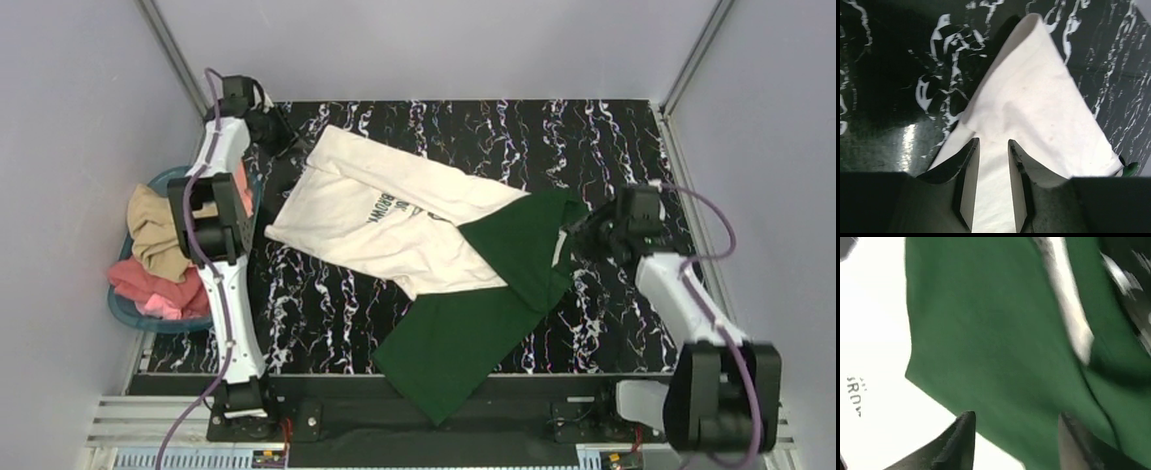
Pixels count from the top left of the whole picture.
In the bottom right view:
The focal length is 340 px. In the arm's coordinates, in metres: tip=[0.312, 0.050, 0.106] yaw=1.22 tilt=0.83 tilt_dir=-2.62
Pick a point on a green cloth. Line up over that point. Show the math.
Green cloth: pixel (982, 295)
Spot straight below the gripper: (1107, 367)
Offset right in the image: about -0.107 m
Offset up in the image: about 0.035 m
Image right, in the arm's axes = (cos(yaw), sin(yaw)) = (cos(1.22), sin(1.22)) = (0.344, 0.939)
Image up, in the arm's axes = (-sin(yaw), cos(yaw)) = (-0.939, 0.344)
Move = offset right * image right + offset up * image up = -0.107 * (0.344, 0.939) + 0.035 * (-0.939, 0.344) = (-0.070, -0.088) m
Goal = tip + move = (0.312, 0.050) + (-0.070, -0.088) = (0.242, -0.038) m
Length of the move = sqrt((-0.070)^2 + (-0.088)^2) = 0.112 m
Lined up before the move (within 0.02 m)? 0.112 >= 0.02, so no
